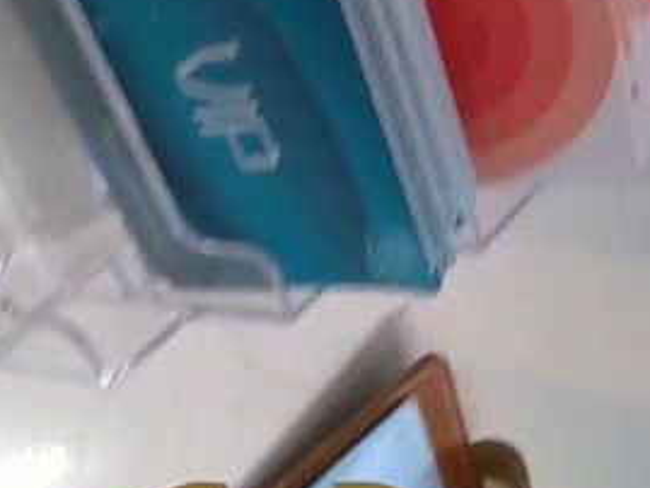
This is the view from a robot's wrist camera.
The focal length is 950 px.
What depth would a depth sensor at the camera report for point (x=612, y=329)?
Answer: Around 37.8 centimetres.
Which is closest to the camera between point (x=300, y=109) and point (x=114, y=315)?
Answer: That's point (x=300, y=109).
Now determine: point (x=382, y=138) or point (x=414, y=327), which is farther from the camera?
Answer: That would be point (x=414, y=327).
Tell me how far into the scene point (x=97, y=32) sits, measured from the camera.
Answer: It's 13.8 centimetres away.
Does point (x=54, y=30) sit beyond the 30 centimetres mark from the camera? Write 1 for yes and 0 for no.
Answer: 0
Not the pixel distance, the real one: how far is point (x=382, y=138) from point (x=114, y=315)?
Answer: It comes to 8.6 centimetres.
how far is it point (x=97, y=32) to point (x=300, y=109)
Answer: Somewhere around 3.3 centimetres.
